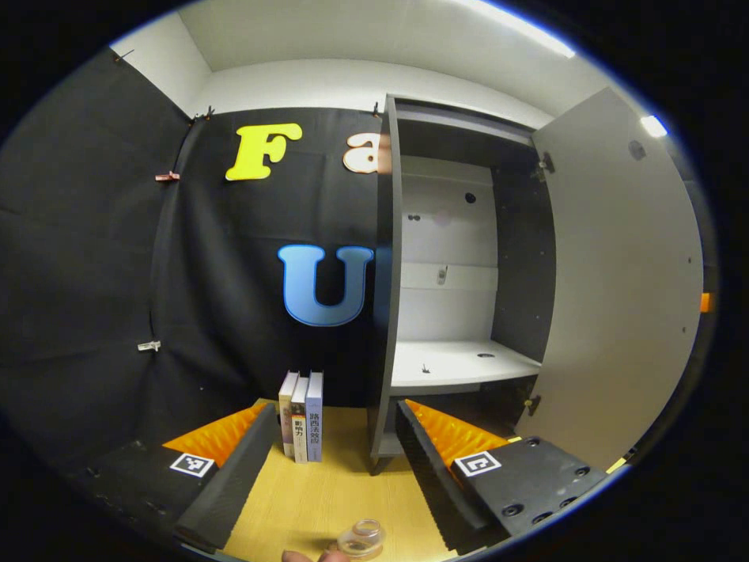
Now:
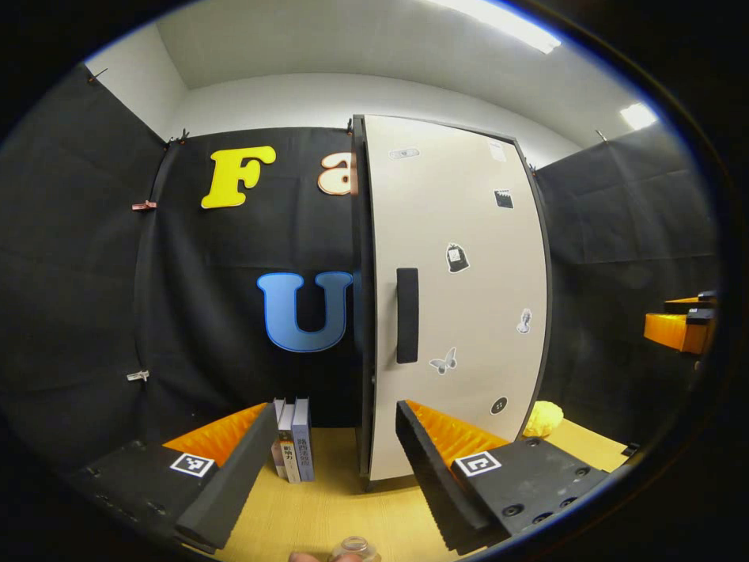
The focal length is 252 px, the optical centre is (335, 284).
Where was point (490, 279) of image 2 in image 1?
moved
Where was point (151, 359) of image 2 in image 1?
[164, 329]
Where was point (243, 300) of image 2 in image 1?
[263, 271]
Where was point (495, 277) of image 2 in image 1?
moved
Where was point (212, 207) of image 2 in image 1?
[236, 179]
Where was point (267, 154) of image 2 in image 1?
[293, 131]
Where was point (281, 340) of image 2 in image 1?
[299, 313]
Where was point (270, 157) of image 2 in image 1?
[297, 134]
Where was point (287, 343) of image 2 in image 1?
[304, 317]
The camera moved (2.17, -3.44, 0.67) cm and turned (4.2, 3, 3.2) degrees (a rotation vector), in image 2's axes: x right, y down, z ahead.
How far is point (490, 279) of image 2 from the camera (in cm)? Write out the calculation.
Same point in image 1: it moved, so can't triangulate
Depth by eye ≈ 37.8 cm
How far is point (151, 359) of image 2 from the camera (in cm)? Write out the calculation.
Same point in image 1: (164, 329)
Lens distortion: too large to triangulate
Depth by eye ≈ 73.2 cm
